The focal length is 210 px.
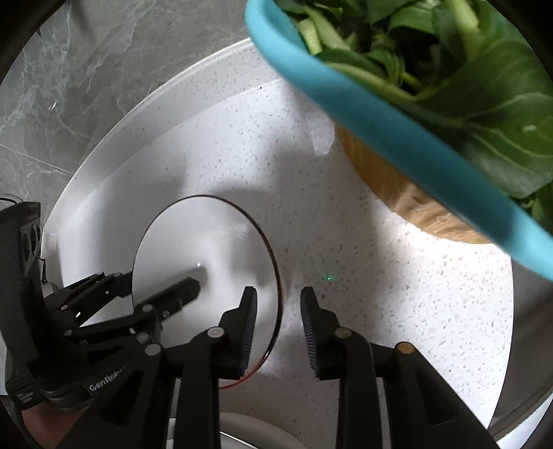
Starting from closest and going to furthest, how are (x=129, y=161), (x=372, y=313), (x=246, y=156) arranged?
(x=372, y=313)
(x=246, y=156)
(x=129, y=161)

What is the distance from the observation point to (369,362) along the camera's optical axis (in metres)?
0.058

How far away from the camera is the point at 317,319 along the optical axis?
0.287 ft

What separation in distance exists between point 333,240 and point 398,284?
0.186 feet

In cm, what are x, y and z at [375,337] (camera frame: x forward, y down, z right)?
(12.4, 7.0, 6.9)

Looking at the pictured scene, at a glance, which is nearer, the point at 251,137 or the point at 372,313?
the point at 372,313

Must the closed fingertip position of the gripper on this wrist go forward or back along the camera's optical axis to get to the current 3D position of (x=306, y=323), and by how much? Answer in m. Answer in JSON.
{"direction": "back", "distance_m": 0.036}

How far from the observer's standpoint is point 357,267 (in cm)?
13.7

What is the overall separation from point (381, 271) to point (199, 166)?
0.192m

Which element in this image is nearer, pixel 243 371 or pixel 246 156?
pixel 243 371

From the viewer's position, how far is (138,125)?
20.8 cm

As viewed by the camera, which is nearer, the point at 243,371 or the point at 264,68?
the point at 243,371

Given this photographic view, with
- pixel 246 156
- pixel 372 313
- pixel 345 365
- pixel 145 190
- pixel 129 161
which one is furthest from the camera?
pixel 129 161

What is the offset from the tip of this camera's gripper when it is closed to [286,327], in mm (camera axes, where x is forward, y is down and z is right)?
(17, 30, 6)

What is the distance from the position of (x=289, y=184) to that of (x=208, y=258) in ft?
0.288

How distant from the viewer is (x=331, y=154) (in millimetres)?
156

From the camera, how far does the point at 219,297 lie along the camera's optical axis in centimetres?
16.5

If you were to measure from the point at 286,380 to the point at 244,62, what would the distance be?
0.971 feet

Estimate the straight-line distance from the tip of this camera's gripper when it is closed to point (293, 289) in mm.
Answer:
23

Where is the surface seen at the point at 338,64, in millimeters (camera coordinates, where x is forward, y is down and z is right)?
(52, -59, 21)

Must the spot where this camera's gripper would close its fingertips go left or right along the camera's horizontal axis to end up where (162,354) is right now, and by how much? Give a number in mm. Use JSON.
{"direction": "left", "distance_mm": 43}

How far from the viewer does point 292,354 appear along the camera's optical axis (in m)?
0.141

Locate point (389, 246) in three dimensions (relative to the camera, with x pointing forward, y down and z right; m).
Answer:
(0.132, 0.007, 0.078)

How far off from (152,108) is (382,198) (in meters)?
0.265

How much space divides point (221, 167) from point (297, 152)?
7.5 centimetres

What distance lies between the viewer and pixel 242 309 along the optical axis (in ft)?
0.311

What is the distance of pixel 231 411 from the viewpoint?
0.145m
